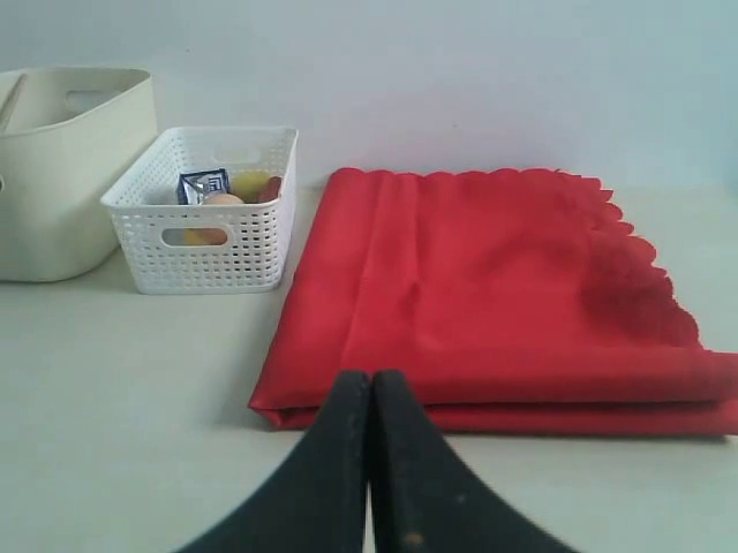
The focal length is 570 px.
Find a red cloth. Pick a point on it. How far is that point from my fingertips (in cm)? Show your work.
Where the fingertips would meet: pixel (373, 413), depth ≈ 12.0 cm
Red cloth: pixel (496, 287), depth ≈ 48.6 cm
Forward = object depth - fingertip depth = 48.6 - 12.0 = 36.6 cm
Right of the fingertips ≈ 10.9 cm
Down from the fingertips ≈ -0.5 cm
Total distance = sqrt(forward^2 + right^2 + down^2) = sqrt(36.6^2 + 10.9^2 + (-0.5)^2) = 38.2 cm
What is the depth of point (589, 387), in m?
0.353
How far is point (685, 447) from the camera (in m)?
0.355
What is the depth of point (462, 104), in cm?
65.2
